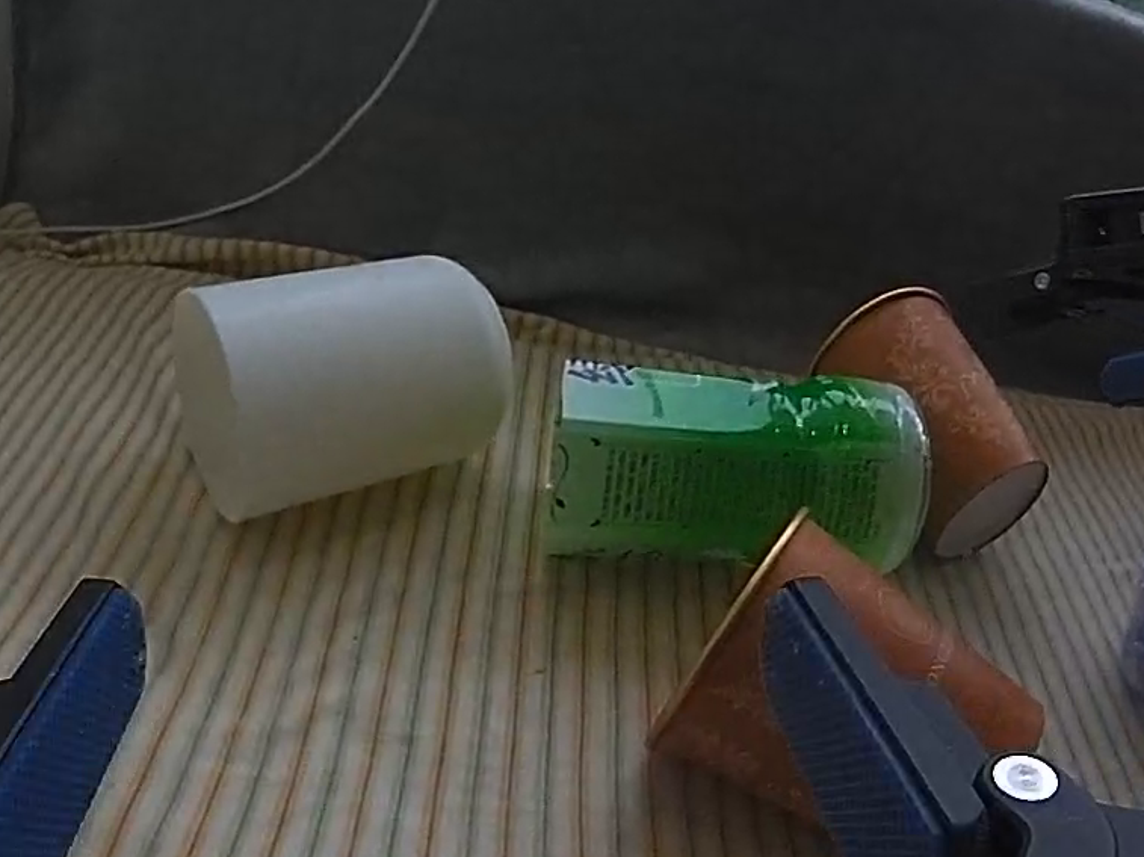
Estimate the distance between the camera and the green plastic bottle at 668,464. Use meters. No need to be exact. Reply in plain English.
About 0.26 m from the camera.

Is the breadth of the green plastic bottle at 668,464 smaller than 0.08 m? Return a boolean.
true

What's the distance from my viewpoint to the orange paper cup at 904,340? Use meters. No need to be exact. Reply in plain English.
Its depth is about 0.31 m.

